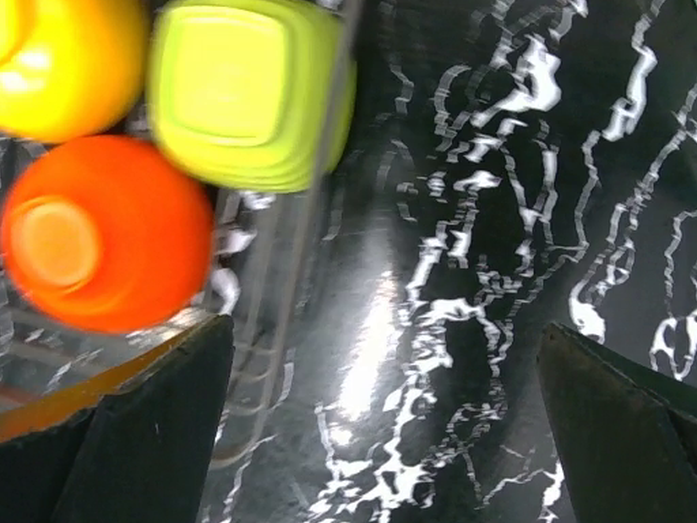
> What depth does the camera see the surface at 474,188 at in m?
The distance from the camera to the surface at 474,188 is 0.305 m.
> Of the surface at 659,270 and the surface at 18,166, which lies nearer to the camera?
Checking the surface at 659,270 against the surface at 18,166, the one with less depth is the surface at 659,270.
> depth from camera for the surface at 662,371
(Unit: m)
From the viewpoint of this photo, the surface at 662,371 is 0.302 m away.
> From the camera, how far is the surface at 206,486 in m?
The surface at 206,486 has a depth from the camera of 0.360 m.
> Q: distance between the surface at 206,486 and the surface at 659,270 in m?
distance from the surface at 206,486 to the surface at 659,270 is roughly 0.317 m
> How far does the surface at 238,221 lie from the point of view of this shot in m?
The distance from the camera to the surface at 238,221 is 0.330 m.
